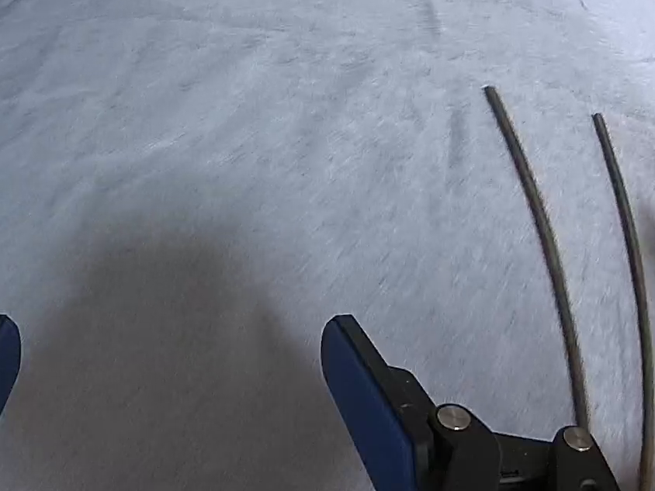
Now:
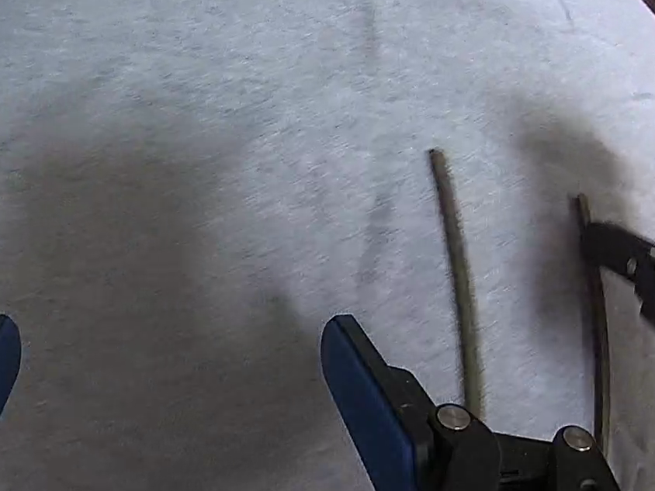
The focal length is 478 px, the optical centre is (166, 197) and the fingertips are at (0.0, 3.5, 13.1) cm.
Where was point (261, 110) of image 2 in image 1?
[364, 63]
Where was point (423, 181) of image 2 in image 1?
[484, 109]
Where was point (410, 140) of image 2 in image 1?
[469, 82]
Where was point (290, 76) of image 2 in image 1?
[380, 45]
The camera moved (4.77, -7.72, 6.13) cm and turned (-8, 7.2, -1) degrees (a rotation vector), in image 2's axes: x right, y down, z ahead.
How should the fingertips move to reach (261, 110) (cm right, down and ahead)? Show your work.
Same point in image 1: (364, 63)
Lens distortion: too large to triangulate
Depth ≈ 19.9 cm
Right of the camera ≈ 4.1 cm
Down from the camera ≈ -3.7 cm
Offset = (right, down, depth) − fingertips = (4.1, -3.7, 19.9) − (0.0, 3.5, 13.1) = (4.1, -7.2, 6.8) cm
Between the fingers? no
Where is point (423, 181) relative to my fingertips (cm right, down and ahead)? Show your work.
Same point in image 1: (484, 109)
Lens distortion: too large to triangulate
Depth ≈ 18.2 cm
Right of the camera ≈ 10.9 cm
Down from the camera ≈ -0.7 cm
Offset = (right, down, depth) − fingertips = (10.9, -0.7, 18.2) − (0.0, 3.5, 13.1) = (10.9, -4.2, 5.1) cm
Between the fingers? no
